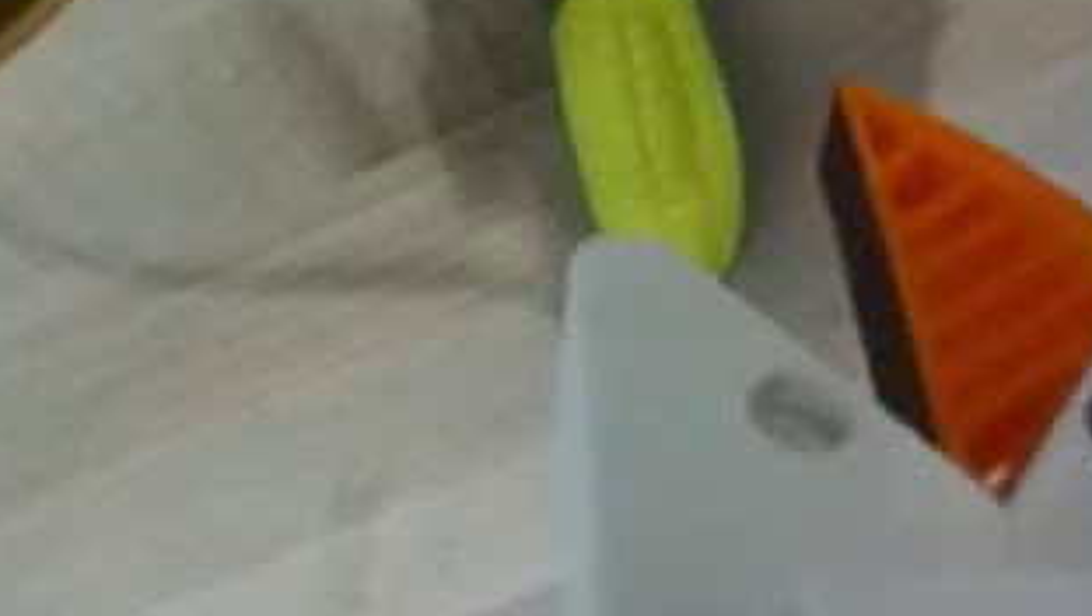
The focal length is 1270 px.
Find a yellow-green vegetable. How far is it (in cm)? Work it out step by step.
Position in the image: (649, 127)
Edge pixels: (563, 111), (723, 71)
Size in the image = √((723 − 563)² + (111 − 71)²) = 165 px
Physical size ≈ 3.2 cm
Depth = focal length × physical size / size in the image = 1270 × 3.2 / 165 = 24.6 cm
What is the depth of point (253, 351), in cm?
29.7
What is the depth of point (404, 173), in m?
0.284
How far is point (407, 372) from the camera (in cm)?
30.2
